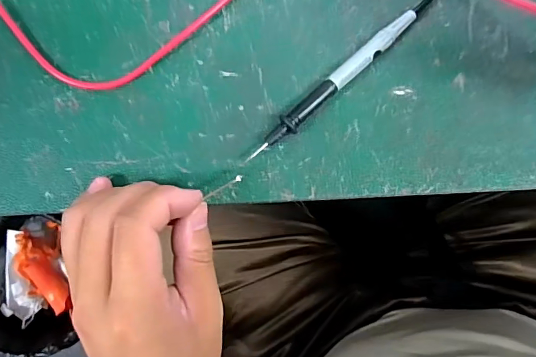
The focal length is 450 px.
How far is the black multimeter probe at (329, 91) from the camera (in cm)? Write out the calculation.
Edges: (248, 160), (416, 12)
Real span ~ 12.0 cm
Span in the image = sqrt((416 - 248)**2 + (160 - 12)**2) = 224 px
Distance = focal length * real span / span in the image = 450 * 12.0 / 224 = 24.1 cm
